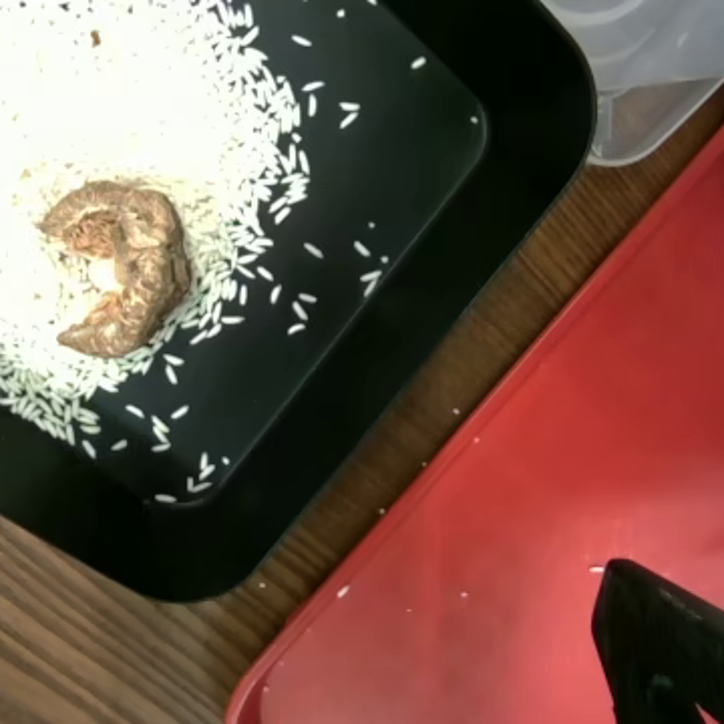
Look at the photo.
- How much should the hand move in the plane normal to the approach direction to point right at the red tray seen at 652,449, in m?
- It's 0.141 m to the right and 0.065 m down.
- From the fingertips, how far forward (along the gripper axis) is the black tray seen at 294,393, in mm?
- Looks like 120 mm.
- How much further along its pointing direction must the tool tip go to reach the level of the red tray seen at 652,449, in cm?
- 13.7 cm ahead.
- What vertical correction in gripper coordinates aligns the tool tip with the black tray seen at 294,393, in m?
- It's 0.032 m down.
